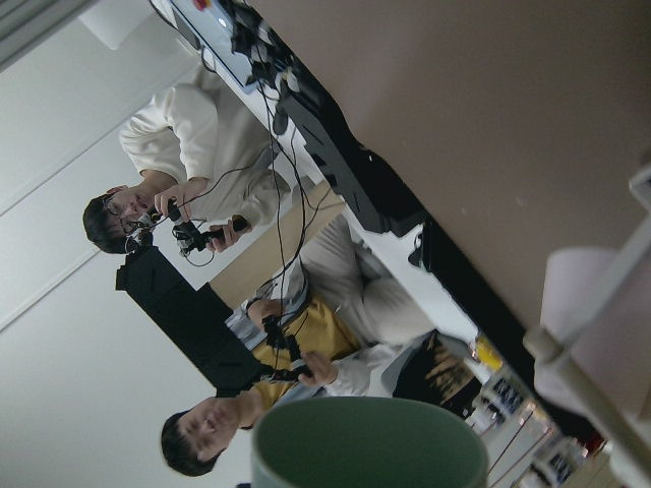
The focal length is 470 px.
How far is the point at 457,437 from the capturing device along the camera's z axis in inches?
6.98

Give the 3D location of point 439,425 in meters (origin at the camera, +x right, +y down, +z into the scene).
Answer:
(0.044, 0.069, 0.184)

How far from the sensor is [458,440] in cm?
17.7

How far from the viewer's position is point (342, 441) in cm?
18.7

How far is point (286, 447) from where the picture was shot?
0.175 metres

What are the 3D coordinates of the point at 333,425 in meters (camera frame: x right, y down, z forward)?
(0.003, 0.071, 0.188)

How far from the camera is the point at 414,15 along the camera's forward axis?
293 mm

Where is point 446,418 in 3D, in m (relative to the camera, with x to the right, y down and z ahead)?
(0.046, 0.066, 0.183)

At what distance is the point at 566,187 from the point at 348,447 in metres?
0.216

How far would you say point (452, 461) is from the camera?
0.174 m

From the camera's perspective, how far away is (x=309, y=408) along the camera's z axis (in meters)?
0.188

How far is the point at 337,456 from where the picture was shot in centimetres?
18.4

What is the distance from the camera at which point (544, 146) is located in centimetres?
28.7
